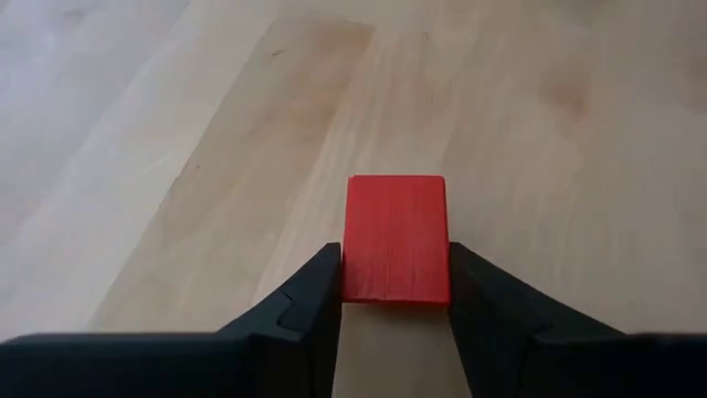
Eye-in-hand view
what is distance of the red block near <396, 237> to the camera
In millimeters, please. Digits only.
98
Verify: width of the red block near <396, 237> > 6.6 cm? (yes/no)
No
